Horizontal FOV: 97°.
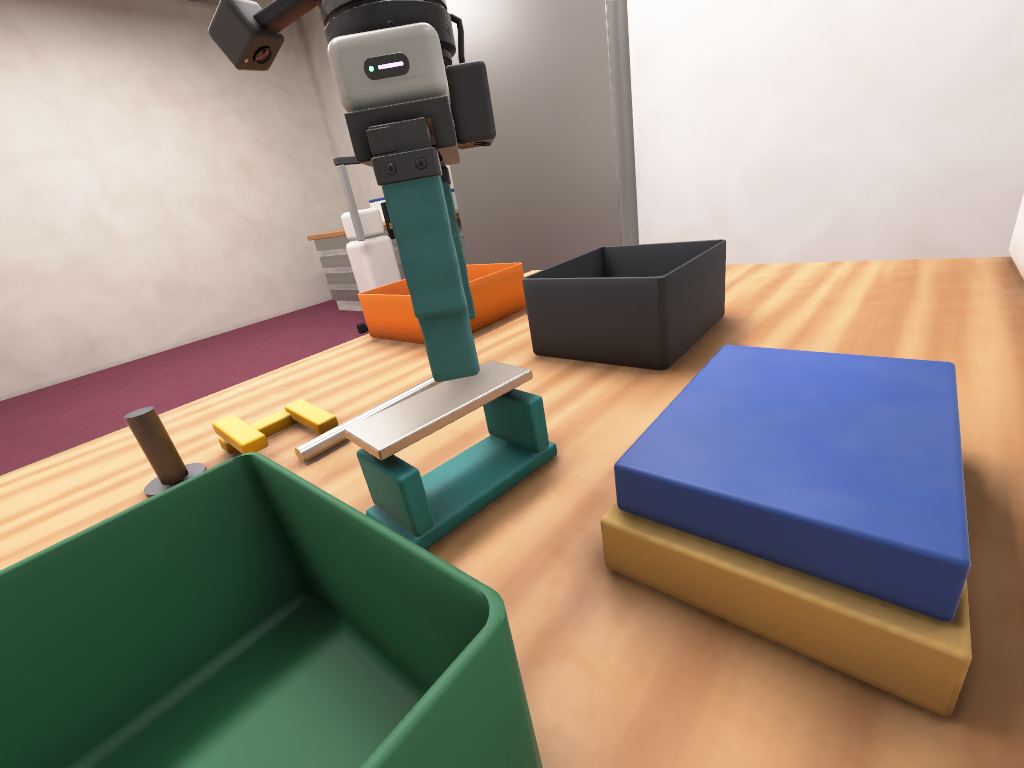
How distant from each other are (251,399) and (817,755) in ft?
2.130

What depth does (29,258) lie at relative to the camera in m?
3.818

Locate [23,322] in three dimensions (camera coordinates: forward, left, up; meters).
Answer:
(3.842, 4.175, 0.526)

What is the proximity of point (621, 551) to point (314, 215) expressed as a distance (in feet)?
20.622

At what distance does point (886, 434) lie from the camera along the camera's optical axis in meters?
0.213

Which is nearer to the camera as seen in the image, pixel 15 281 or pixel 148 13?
pixel 15 281

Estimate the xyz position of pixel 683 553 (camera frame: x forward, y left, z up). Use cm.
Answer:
(20.9, -8.0, -7.9)

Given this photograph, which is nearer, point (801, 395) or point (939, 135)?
point (801, 395)

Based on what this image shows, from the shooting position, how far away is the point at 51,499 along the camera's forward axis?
1.423ft

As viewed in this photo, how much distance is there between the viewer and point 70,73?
3.850 m

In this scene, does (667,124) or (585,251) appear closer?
(667,124)

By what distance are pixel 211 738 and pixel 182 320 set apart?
18.518ft

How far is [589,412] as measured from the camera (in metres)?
0.417

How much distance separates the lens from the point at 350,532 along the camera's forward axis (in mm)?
173

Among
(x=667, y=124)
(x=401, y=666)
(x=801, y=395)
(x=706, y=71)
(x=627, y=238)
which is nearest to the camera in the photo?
(x=401, y=666)

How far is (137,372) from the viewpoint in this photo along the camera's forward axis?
12.929ft

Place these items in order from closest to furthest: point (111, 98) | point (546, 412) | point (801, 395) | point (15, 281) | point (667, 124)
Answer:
point (801, 395) → point (546, 412) → point (667, 124) → point (15, 281) → point (111, 98)

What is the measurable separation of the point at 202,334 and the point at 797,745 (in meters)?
5.849

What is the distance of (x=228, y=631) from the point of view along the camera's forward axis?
23.3 cm

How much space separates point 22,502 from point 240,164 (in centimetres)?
568.5

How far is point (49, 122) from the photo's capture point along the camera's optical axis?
12.460ft

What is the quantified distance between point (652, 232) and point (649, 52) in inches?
32.56

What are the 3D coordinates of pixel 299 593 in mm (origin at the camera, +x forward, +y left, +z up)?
(259, 123, -121)
